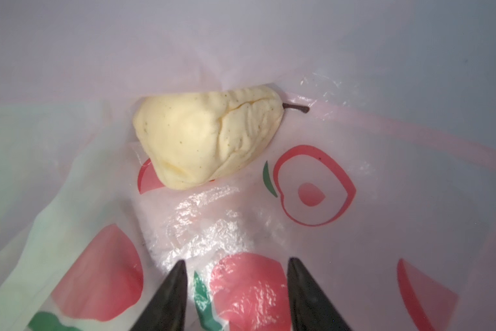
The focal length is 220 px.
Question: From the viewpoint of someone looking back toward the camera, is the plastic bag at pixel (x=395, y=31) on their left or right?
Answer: left

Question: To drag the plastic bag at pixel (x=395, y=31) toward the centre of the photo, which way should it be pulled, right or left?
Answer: left

